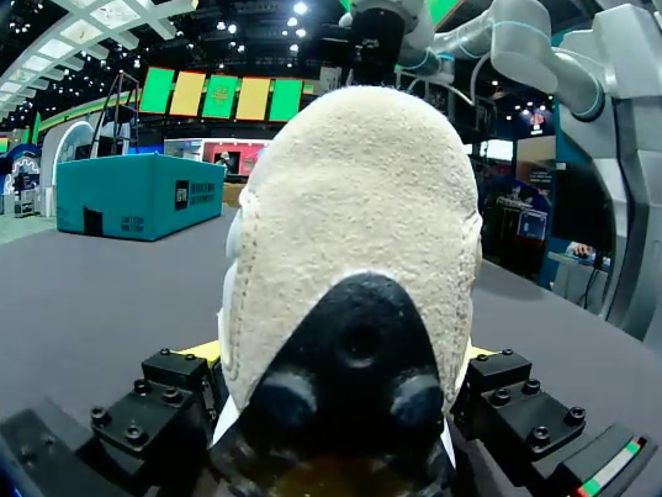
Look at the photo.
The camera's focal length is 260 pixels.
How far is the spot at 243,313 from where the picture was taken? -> 5.6 cm.
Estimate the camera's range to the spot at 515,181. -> 366.9 cm.
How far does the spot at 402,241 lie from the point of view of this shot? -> 5.5 cm.
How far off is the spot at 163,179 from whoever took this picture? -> 35.6 cm.
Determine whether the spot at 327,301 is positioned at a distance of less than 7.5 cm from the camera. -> Yes.
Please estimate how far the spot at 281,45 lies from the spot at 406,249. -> 591.9 cm.
